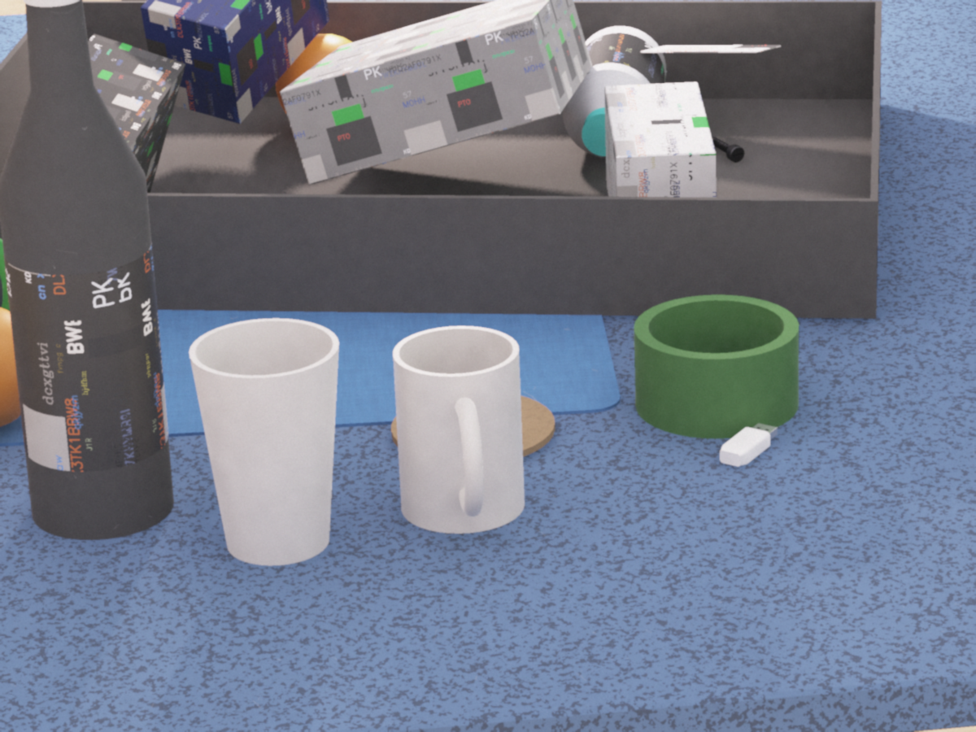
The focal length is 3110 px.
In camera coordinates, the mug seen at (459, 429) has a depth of 1.6 meters.
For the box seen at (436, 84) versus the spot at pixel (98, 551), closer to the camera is the spot at pixel (98, 551).
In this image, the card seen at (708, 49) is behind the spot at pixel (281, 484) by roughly 0.6 meters.
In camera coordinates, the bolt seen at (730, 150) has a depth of 2.1 meters.
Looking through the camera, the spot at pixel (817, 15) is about 2.2 meters away.
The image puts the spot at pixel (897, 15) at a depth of 2.4 meters.
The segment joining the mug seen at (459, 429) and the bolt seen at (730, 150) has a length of 0.6 meters.
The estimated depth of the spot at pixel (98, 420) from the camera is 1.6 meters.
